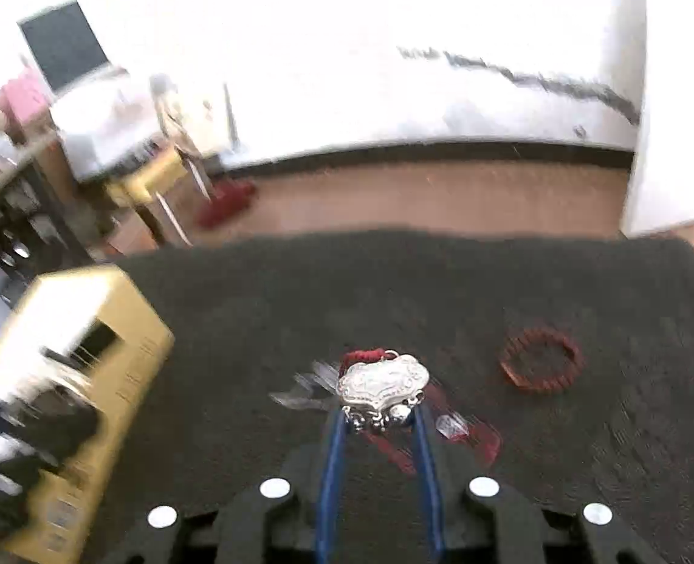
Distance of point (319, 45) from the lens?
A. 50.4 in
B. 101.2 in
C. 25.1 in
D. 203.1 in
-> A. 50.4 in
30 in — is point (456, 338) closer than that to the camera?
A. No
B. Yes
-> B. Yes
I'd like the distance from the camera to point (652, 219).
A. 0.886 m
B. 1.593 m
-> A. 0.886 m
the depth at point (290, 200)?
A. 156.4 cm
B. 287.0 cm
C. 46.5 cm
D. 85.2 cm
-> A. 156.4 cm
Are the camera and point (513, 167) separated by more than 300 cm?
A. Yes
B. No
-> B. No
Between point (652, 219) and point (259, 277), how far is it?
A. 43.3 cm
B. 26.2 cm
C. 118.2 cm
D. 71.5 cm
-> C. 118.2 cm
